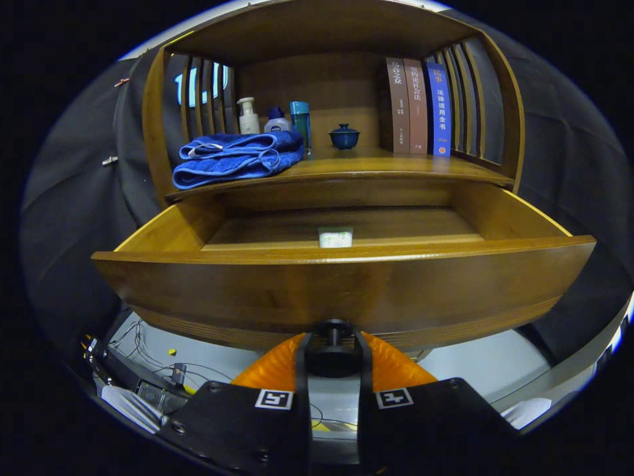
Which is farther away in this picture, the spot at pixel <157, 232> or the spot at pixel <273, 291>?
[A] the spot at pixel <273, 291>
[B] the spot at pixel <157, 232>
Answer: B
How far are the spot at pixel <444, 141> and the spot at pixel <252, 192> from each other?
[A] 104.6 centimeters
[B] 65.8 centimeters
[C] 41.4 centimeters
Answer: C
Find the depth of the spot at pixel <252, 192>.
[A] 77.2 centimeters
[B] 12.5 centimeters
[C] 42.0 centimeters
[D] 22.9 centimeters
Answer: C
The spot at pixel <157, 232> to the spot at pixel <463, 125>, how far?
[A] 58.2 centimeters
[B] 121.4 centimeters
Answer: A
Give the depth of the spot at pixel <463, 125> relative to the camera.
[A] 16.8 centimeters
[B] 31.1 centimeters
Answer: B
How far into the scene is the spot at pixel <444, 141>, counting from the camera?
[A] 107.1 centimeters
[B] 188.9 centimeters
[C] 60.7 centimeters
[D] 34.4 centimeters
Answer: D
